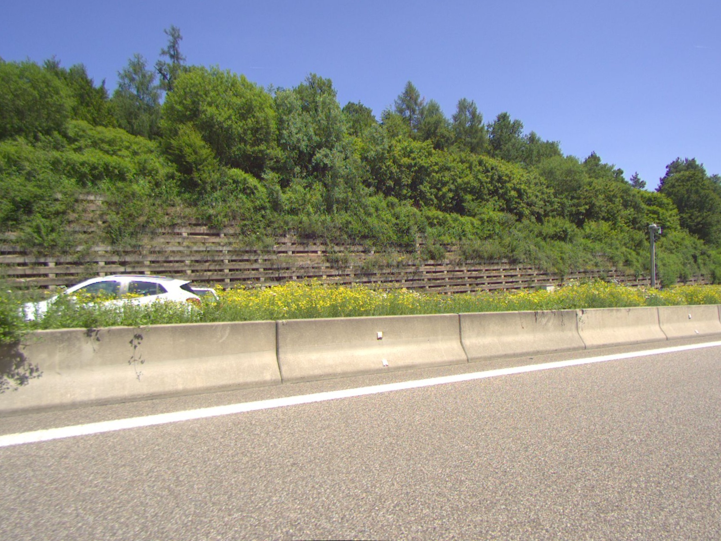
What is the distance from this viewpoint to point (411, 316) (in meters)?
7.54

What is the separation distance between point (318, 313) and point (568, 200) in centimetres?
5917

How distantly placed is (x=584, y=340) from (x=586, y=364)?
230 cm

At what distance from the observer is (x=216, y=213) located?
2894 centimetres

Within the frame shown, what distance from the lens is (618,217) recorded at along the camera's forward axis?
61.9 metres

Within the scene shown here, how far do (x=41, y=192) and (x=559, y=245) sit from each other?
4643 centimetres

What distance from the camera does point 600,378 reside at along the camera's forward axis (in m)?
6.72

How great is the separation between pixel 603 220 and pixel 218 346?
197 ft

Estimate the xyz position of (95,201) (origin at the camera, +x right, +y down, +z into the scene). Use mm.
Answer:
(-15566, -3910, 25390)

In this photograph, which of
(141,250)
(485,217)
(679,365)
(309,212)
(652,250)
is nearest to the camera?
(679,365)

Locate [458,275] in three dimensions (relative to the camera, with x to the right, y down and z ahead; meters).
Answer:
(8.70, 0.45, 39.95)

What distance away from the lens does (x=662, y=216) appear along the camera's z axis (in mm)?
70978

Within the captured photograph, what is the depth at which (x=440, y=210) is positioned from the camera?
41.0m

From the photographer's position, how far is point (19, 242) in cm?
2270

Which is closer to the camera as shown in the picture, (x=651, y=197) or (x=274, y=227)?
(x=274, y=227)

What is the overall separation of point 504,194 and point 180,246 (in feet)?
121

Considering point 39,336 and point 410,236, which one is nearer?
point 39,336

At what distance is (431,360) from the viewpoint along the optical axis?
740 cm

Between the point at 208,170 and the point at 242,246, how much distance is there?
5.79 meters

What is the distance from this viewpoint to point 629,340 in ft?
35.5

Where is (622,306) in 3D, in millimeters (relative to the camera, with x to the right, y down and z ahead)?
(6373, 842, 11120)

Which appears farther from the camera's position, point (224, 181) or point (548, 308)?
point (224, 181)

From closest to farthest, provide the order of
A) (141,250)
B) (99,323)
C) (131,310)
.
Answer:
(99,323) < (131,310) < (141,250)
